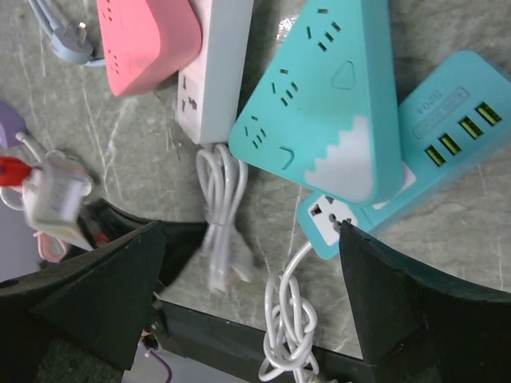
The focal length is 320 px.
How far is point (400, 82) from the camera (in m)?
0.203
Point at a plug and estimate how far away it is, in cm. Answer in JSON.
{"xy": [13, 124], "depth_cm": 47.2}
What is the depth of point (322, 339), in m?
0.354
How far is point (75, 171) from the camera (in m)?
0.226
